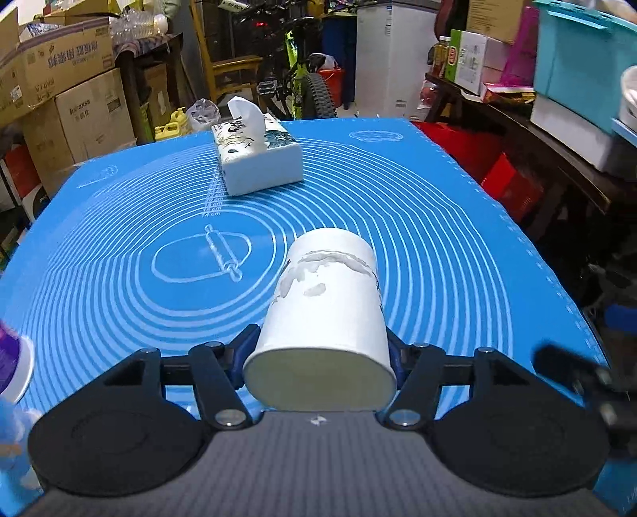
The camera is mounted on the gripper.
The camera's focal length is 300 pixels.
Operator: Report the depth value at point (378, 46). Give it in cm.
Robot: 118.2 centimetres.
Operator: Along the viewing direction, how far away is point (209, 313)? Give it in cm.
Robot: 21.3 centimetres.
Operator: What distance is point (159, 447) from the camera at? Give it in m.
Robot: 0.044 metres.
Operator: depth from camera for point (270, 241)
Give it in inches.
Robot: 10.6 inches.
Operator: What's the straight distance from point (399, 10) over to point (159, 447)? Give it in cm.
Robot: 147.4 centimetres.
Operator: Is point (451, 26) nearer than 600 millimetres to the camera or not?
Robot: No.
